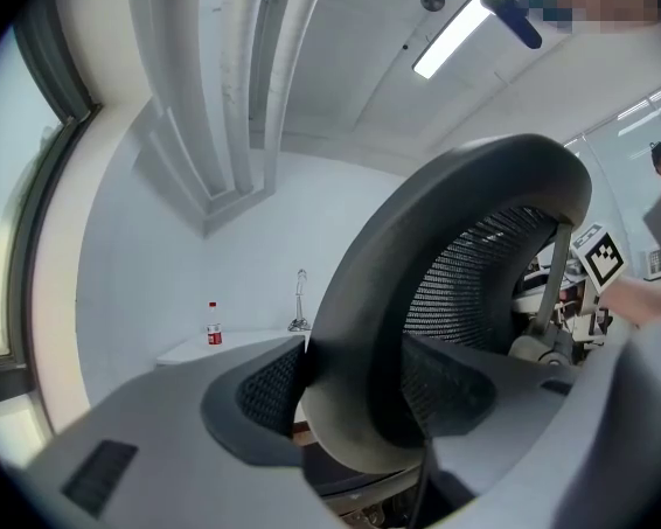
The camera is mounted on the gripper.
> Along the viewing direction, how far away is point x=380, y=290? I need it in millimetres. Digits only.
72
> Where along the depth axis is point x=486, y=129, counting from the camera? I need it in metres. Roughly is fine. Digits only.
1.59
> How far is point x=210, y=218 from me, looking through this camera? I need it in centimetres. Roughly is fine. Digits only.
126
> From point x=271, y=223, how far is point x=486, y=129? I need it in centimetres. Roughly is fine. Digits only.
327
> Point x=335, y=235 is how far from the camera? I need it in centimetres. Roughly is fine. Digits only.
157
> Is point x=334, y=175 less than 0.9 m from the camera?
No.
